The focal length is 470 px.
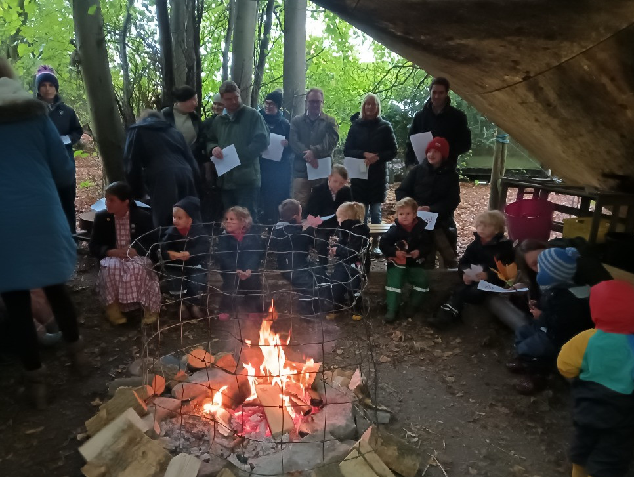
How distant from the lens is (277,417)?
2.51 meters

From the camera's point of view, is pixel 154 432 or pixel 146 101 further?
pixel 146 101

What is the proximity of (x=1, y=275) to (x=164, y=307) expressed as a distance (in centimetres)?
183

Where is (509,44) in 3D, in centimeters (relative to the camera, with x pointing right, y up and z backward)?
(122, 123, -297)

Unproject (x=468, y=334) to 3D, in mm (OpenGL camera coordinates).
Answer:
(1306, -824, -4057)

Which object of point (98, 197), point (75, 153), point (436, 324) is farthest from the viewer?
point (98, 197)

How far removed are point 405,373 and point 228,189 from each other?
2638mm

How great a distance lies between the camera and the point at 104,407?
8.66ft

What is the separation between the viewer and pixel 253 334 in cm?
371

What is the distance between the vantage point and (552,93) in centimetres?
327

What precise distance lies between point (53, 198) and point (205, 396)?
1483mm

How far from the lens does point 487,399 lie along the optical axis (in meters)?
3.21

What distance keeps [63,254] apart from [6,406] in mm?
1054

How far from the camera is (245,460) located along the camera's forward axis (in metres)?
2.38

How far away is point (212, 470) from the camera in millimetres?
2265

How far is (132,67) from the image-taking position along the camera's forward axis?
628 cm

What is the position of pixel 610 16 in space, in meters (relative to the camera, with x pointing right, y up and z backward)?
(1.56, 1.18, -2.51)

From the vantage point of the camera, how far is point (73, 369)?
10.5 feet

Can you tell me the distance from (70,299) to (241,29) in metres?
4.08

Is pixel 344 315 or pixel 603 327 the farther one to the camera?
pixel 344 315

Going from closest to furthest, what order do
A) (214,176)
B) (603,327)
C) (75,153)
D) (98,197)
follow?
(603,327), (214,176), (75,153), (98,197)

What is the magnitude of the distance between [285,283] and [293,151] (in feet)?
5.49
